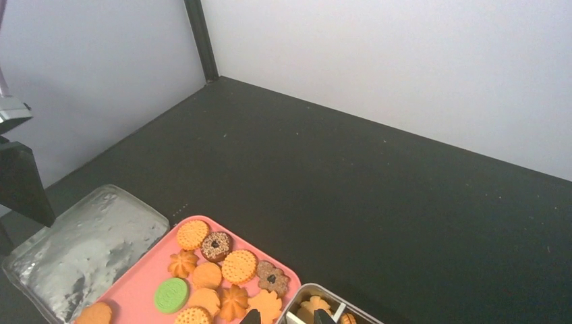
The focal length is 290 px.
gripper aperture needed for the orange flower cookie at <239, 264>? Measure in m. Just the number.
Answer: 0.045
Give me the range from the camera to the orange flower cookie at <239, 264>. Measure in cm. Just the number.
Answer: 38.8
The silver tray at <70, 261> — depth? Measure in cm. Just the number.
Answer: 41.9
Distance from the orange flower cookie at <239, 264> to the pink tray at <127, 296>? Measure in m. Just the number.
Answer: 0.149
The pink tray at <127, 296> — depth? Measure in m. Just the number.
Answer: 0.377
